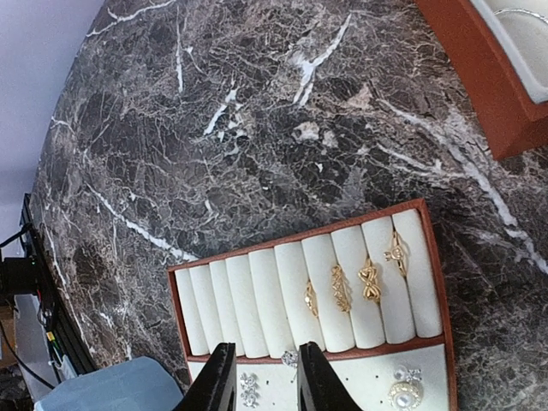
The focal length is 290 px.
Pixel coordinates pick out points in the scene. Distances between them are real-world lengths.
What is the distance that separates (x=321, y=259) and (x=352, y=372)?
0.055m

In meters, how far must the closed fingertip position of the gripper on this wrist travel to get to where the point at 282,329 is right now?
0.044

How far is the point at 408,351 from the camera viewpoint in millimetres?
104

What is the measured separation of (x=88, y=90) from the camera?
33.6cm

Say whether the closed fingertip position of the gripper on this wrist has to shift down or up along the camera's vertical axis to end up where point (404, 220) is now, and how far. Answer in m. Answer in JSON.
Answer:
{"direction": "up", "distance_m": 0.046}

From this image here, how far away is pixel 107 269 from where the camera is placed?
0.264m

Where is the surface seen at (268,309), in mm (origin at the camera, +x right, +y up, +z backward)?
(1, -51, -141)

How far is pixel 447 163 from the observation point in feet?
0.400

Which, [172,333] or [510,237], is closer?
[510,237]

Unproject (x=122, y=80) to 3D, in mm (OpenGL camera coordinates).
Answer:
(-162, 143, -283)

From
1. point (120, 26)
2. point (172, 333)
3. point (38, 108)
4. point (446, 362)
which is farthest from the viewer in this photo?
point (38, 108)

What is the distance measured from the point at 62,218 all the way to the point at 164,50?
26.9 cm

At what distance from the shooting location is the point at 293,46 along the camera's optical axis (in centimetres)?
17.1

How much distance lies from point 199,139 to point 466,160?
17.2 centimetres

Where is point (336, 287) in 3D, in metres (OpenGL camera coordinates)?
(0.031, -0.036, -0.124)

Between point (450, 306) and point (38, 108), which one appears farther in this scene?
point (38, 108)

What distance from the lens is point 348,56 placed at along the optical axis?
152 mm

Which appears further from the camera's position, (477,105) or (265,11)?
(265,11)

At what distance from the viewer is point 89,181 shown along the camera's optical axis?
29.9cm

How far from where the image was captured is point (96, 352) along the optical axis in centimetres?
27.6

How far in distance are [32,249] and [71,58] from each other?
36.0 centimetres

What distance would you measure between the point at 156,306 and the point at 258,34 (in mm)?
225

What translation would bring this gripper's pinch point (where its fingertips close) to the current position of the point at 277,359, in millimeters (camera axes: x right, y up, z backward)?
(6, -26, -42)

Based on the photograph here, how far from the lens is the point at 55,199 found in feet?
1.193

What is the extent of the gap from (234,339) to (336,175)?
0.106m

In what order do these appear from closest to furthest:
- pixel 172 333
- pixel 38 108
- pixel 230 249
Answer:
pixel 230 249 < pixel 172 333 < pixel 38 108

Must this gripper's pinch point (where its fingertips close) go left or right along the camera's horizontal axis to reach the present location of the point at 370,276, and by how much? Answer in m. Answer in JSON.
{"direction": "right", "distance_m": 0.044}
